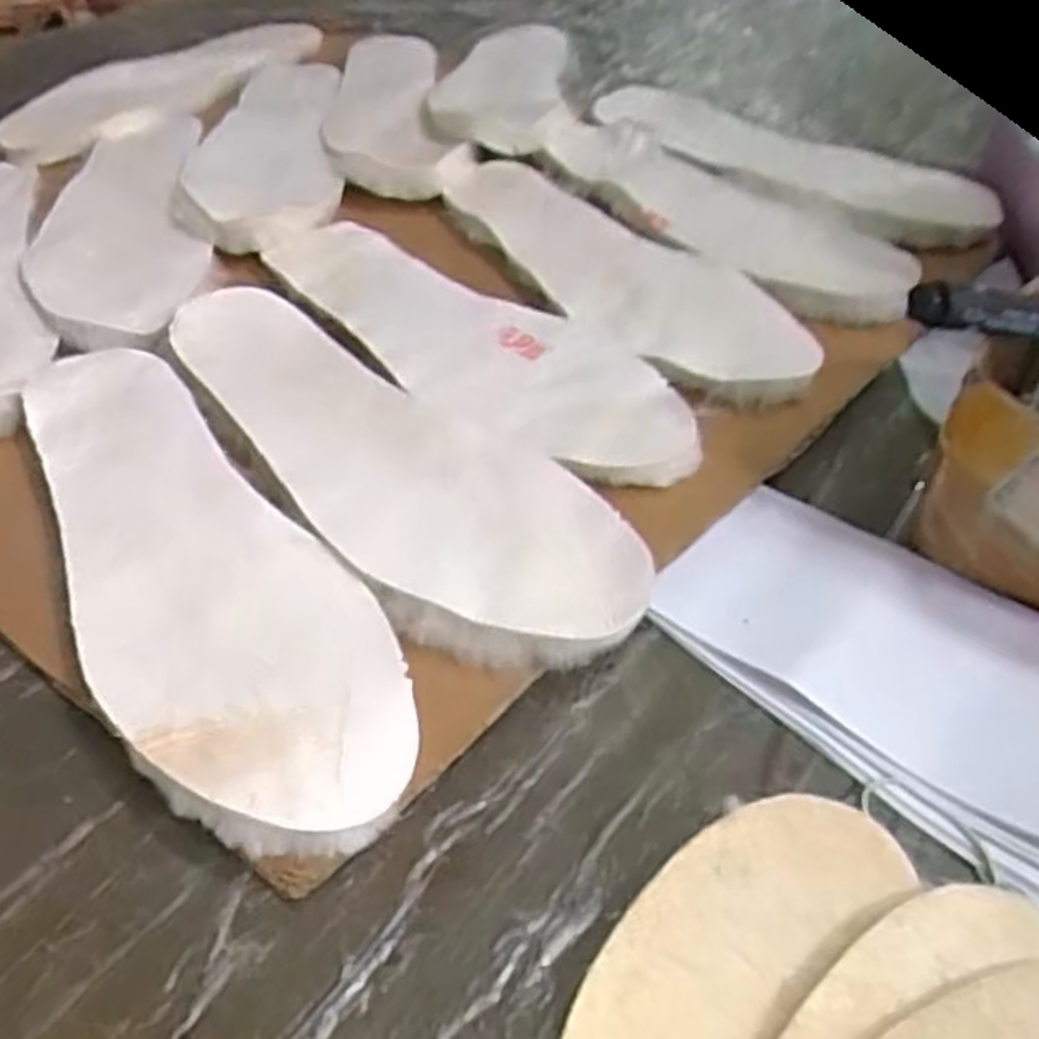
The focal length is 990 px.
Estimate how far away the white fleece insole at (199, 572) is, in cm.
37.7
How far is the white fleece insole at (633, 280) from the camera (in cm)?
53.7
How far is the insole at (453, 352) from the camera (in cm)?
48.9
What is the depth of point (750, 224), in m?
0.58
